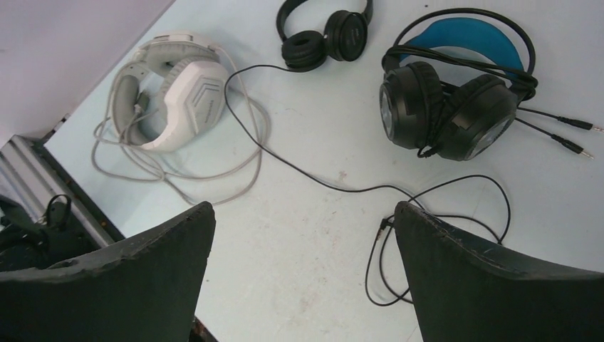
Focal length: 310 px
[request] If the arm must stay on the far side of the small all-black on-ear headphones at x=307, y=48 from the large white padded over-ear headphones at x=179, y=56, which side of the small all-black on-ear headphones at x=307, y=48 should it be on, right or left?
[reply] right
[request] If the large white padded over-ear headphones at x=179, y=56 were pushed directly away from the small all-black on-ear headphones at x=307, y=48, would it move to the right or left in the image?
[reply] left
